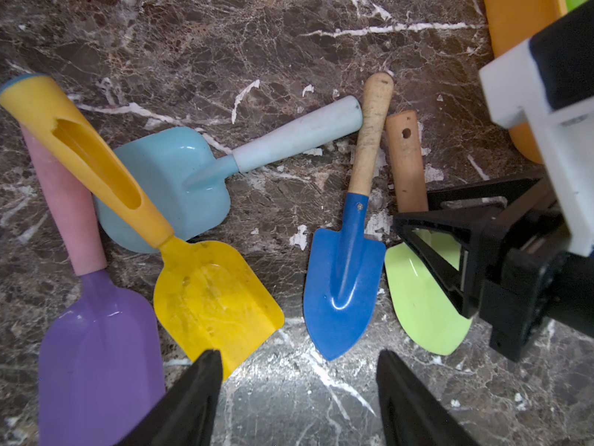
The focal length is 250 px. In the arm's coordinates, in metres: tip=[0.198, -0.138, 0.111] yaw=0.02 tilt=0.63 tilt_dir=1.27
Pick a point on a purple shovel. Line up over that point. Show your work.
Purple shovel: pixel (102, 384)
Where the gripper would land: (270, 311)
Error right in the image ≈ -0.105 m
Error up in the image ≈ -0.036 m
Image right, in the arm's axes = (cos(yaw), sin(yaw)) = (cos(0.02), sin(0.02)) = (1.000, 0.020)
Image up, in the arm's axes = (-sin(yaw), cos(yaw)) = (-0.020, 1.000)
Move = error right × image right + error up × image up = -0.105 × (1.000, 0.020) + (-0.036) × (-0.020, 1.000) = (-0.104, -0.038) m
Target = tip + move = (0.198, -0.138) + (-0.104, -0.038) = (0.094, -0.176) m
Length of the move = √((-0.104)² + (-0.038)²) = 0.111 m
Already lined up (within 0.02 m)? 0.111 ≥ 0.02, so no
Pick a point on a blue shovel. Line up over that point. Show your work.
Blue shovel: pixel (347, 257)
Where the gripper would land: (270, 311)
Error right in the image ≈ 0.061 m
Error up in the image ≈ 0.037 m
Image right, in the arm's axes = (cos(yaw), sin(yaw)) = (cos(0.02), sin(0.02)) = (1.000, 0.020)
Image up, in the arm's axes = (-sin(yaw), cos(yaw)) = (-0.020, 1.000)
Move = error right × image right + error up × image up = 0.061 × (1.000, 0.020) + 0.037 × (-0.020, 1.000) = (0.060, 0.038) m
Target = tip + move = (0.198, -0.138) + (0.060, 0.038) = (0.258, -0.100) m
Length of the move = √(0.060² + 0.038²) = 0.071 m
Already lined up (within 0.02 m)? 0.071 ≥ 0.02, so no
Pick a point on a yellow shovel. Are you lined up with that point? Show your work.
Yellow shovel: pixel (216, 307)
Where the gripper would land: (270, 311)
Error right in the image ≈ -0.040 m
Error up in the image ≈ 0.003 m
Image right, in the arm's axes = (cos(yaw), sin(yaw)) = (cos(0.02), sin(0.02)) = (1.000, 0.020)
Image up, in the arm's axes = (-sin(yaw), cos(yaw)) = (-0.020, 1.000)
Move = error right × image right + error up × image up = -0.040 × (1.000, 0.020) + 0.003 × (-0.020, 1.000) = (-0.040, 0.002) m
Target = tip + move = (0.198, -0.138) + (-0.040, 0.002) = (0.158, -0.136) m
Length of the move = √((-0.040)² + 0.002²) = 0.040 m
Lined up (within 0.02 m)? 0.040 ≥ 0.02, so no
